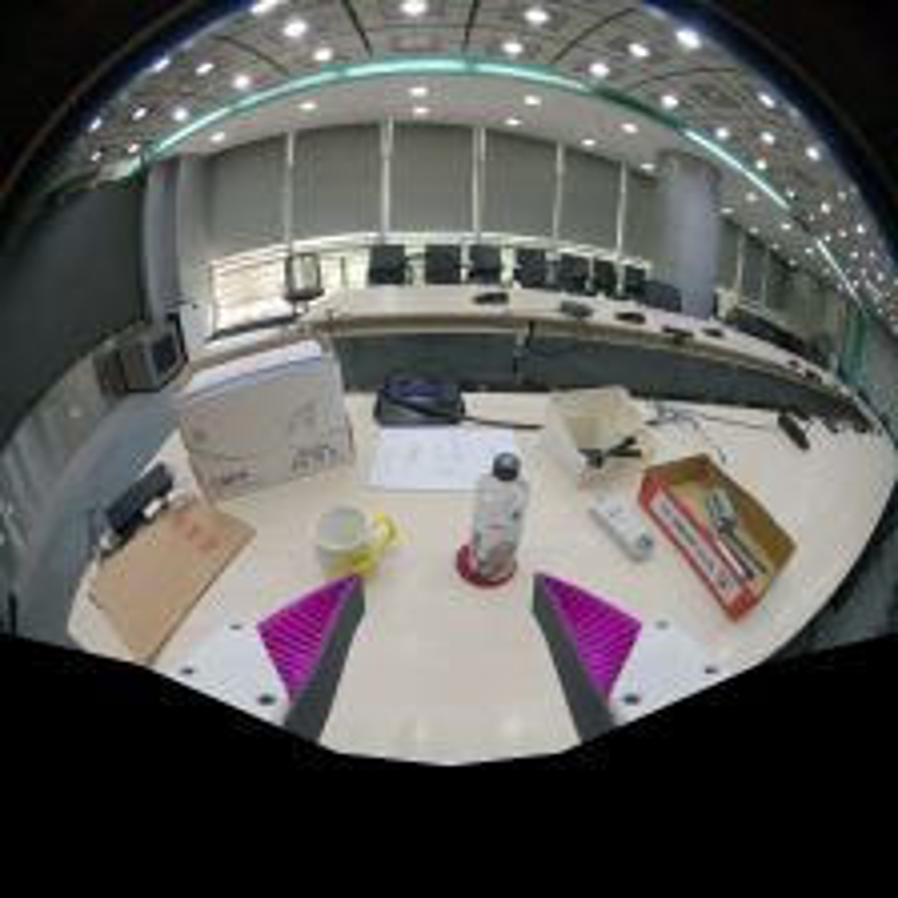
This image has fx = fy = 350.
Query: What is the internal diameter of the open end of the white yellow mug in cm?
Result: 8
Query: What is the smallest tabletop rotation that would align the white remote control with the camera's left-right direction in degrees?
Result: 66
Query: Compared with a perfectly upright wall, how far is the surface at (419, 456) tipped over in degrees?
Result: 89
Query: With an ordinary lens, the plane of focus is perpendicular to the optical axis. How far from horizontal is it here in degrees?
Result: 55
